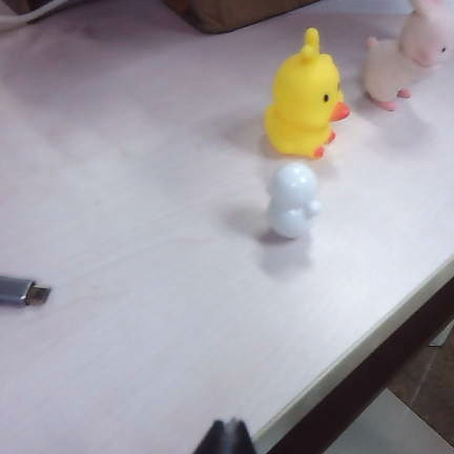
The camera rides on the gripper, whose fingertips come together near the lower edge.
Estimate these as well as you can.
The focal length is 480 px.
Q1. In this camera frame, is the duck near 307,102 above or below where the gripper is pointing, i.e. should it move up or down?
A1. Up, in the image.

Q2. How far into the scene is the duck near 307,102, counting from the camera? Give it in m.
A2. Close to 0.229 meters.

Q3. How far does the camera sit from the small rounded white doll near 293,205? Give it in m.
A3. Looks like 0.206 meters.

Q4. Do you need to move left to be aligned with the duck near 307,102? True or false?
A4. false

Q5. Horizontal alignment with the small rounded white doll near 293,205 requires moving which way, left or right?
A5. Right, as far as I can tell.

